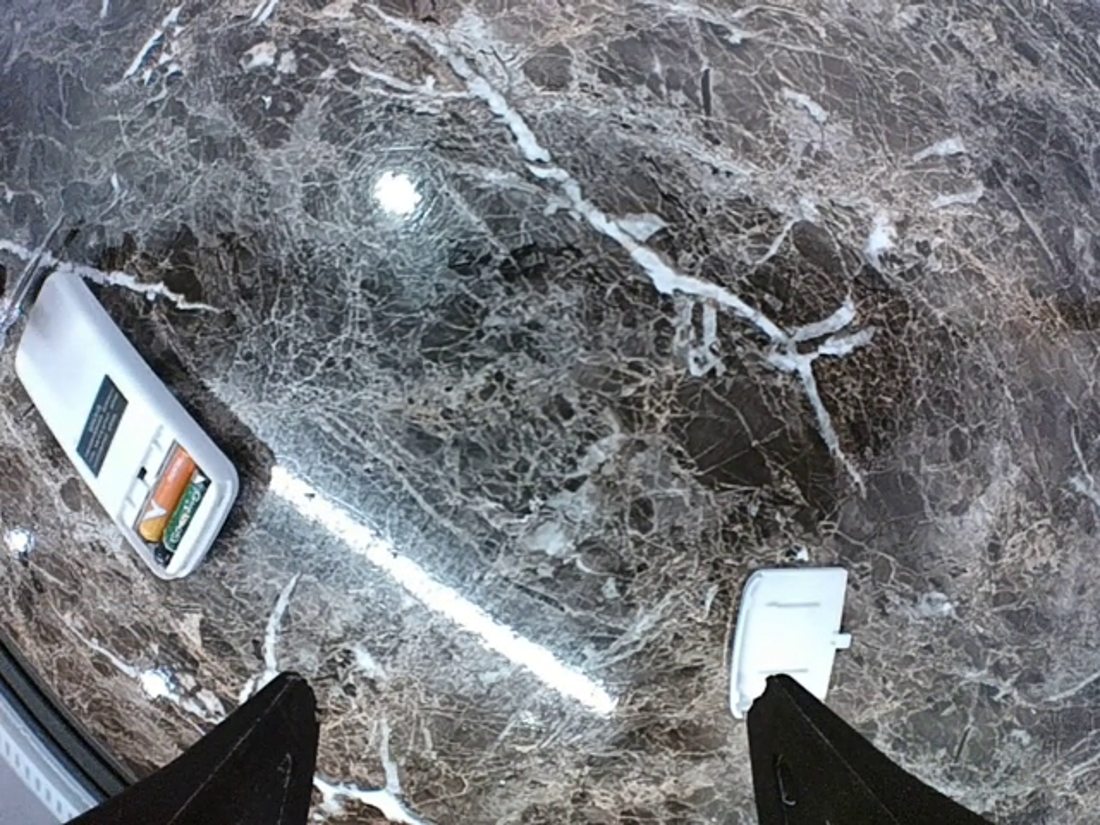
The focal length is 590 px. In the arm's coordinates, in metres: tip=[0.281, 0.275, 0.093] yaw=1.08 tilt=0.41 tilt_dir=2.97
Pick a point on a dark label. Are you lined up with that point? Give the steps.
Dark label: at (109, 408)
Spot straight below the gripper: (572, 570)
Gap right in the picture ~ -0.165 m
Gap up in the picture ~ 0.050 m
Picture right, in the arm's axes = (cos(yaw), sin(yaw)) = (cos(1.08), sin(1.08)) = (0.471, 0.882)
Picture up, in the arm's axes = (-sin(yaw), cos(yaw)) = (-0.882, 0.471)
Move = gap right * picture right + gap up * picture up = -0.165 * (0.471, 0.882) + 0.050 * (-0.882, 0.471) = (-0.122, -0.122) m
Target = tip + move = (0.281, 0.275) + (-0.122, -0.122) = (0.159, 0.153) m
Distance to move = sqrt((-0.122)**2 + (-0.122)**2) = 0.173 m
Lined up (within 0.02 m)? 0.173 >= 0.02, so no
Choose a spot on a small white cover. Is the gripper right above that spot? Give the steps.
Small white cover: at (788, 635)
Spot straight below the gripper: (572, 570)
Gap right in the picture ~ 0.068 m
Gap up in the picture ~ -0.021 m
Picture right, in the arm's axes = (cos(yaw), sin(yaw)) = (cos(1.08), sin(1.08)) = (0.471, 0.882)
Picture up, in the arm's axes = (-sin(yaw), cos(yaw)) = (-0.882, 0.471)
Move = gap right * picture right + gap up * picture up = 0.068 * (0.471, 0.882) + (-0.021) * (-0.882, 0.471) = (0.051, 0.050) m
Target = tip + move = (0.281, 0.275) + (0.051, 0.050) = (0.332, 0.325) m
Distance to move = sqrt(0.051**2 + 0.050**2) = 0.071 m
Lined up (within 0.02 m)? 0.071 >= 0.02, so no
